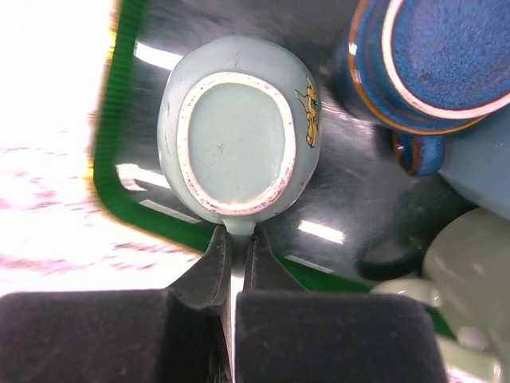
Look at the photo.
- When handing tools across in bottom-to-top image order, which of the blue mug near (x=422, y=65) or the mint-green mug near (x=240, y=135) passes over first?
- the mint-green mug
- Is more or less of the blue mug near (x=422, y=65) found on the photo's right half than on its left half?
- more
